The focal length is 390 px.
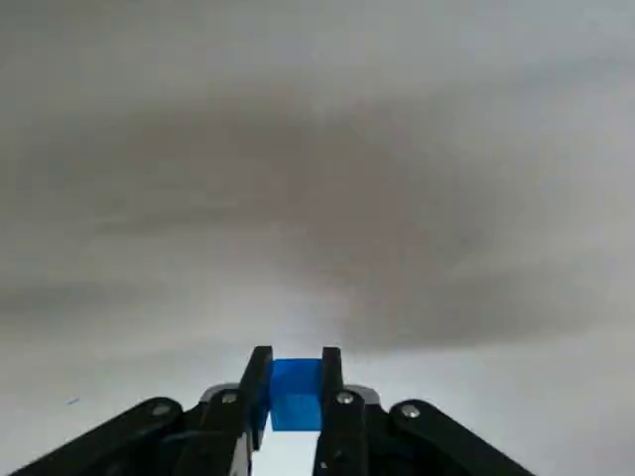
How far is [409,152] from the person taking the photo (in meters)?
0.177

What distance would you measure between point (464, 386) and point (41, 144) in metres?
0.258

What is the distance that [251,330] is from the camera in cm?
21.6

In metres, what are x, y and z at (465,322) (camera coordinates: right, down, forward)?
(0.080, 0.043, 0.209)

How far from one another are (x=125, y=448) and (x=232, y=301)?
121 mm

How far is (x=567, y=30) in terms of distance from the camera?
0.515 ft

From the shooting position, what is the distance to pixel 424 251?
0.639ft

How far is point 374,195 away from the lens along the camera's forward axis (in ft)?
0.609

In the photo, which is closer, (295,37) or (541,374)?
(295,37)

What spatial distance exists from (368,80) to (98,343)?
0.207m

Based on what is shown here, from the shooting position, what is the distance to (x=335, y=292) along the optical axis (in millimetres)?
205

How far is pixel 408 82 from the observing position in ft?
0.547

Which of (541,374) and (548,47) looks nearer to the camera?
(548,47)

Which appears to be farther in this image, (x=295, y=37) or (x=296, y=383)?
(x=295, y=37)

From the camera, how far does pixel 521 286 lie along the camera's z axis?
20.0 cm

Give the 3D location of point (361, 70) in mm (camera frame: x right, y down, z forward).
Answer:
(18, -75, 166)

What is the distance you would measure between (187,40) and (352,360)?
0.595ft

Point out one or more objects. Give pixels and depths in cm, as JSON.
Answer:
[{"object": "blue cube", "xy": [295, 396], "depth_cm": 13.0}]
